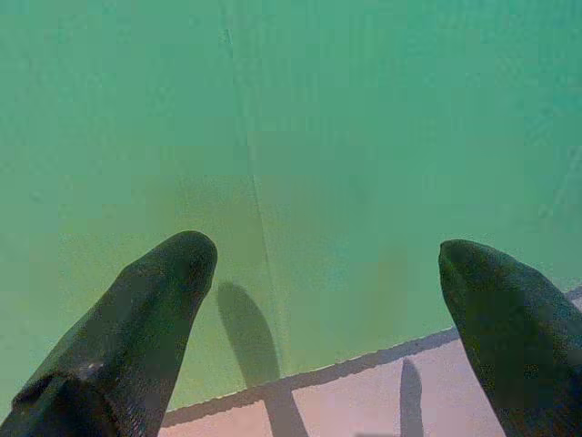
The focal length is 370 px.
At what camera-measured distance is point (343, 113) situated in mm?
120

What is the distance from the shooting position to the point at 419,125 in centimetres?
12.7

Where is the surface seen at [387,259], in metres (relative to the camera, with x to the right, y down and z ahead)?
(0.038, 0.017, 0.153)

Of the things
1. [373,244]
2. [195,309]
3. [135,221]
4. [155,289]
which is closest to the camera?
[155,289]

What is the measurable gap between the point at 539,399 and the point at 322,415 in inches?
7.83

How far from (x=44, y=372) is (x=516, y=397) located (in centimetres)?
8.3

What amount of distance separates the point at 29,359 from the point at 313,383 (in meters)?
0.14

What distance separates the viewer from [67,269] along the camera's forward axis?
0.12 meters

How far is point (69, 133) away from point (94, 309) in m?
0.06

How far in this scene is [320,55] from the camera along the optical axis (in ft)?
0.36

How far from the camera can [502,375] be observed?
0.247 feet

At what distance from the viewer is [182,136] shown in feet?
0.37

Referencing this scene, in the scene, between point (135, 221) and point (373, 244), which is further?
point (373, 244)

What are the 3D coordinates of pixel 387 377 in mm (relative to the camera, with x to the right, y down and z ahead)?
(59, 100, 234)

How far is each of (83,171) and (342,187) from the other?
0.08 meters

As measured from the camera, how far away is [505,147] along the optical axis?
13.9 centimetres

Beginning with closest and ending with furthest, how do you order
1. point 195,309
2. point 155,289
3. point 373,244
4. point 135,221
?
point 155,289 → point 195,309 → point 135,221 → point 373,244

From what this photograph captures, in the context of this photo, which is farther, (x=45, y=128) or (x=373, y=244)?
(x=373, y=244)

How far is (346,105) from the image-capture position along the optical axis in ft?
0.39

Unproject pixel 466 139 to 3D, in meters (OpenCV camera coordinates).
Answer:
(0.062, -0.028, 0.133)

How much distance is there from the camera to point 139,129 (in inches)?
4.29

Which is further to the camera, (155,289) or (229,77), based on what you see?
(229,77)
